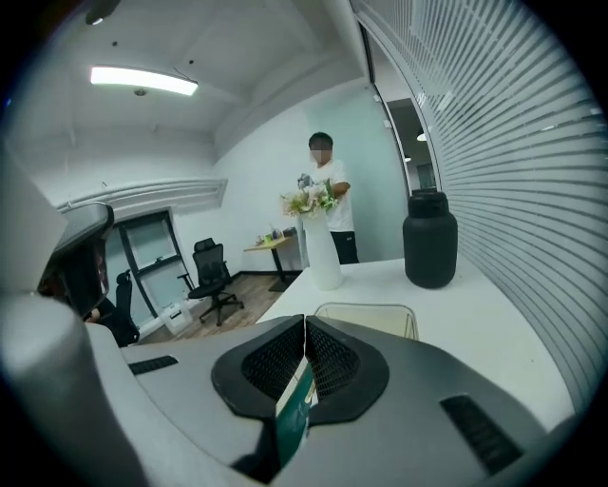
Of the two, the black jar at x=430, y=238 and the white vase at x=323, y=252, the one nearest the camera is the black jar.
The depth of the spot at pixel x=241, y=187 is 8.1 feet.
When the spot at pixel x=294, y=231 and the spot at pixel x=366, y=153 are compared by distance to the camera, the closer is the spot at pixel x=366, y=153.
